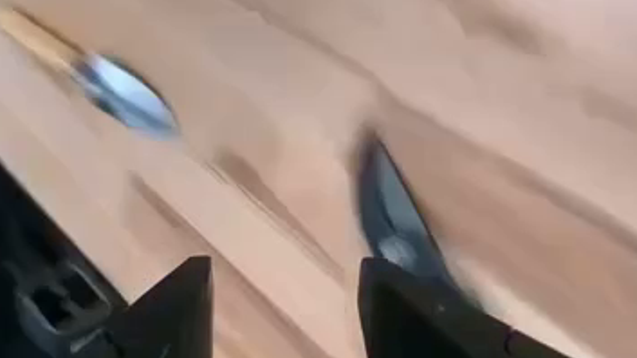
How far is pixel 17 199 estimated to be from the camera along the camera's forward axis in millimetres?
453

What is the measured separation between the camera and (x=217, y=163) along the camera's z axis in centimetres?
31.0

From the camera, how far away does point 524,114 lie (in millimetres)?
216

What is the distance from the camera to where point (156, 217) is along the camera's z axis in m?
0.352

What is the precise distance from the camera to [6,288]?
511 mm

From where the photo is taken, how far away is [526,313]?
0.236 metres

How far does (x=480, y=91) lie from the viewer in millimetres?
223

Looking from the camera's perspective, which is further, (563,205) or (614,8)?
(563,205)

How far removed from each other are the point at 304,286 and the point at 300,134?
78mm

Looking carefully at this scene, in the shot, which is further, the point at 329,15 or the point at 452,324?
the point at 329,15

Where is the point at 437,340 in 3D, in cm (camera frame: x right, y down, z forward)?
(1.5, 2.0, 7.6)

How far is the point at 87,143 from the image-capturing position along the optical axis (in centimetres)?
37.4

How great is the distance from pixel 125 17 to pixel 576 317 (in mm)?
265

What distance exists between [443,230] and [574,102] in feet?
0.229

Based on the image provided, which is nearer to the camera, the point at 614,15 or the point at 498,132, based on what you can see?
the point at 614,15

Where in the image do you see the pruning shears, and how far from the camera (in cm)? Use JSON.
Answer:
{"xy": [396, 214], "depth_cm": 25.3}

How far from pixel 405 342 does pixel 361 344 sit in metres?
0.207

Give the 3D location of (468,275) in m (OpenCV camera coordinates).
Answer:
(0.059, 0.039, 0.245)
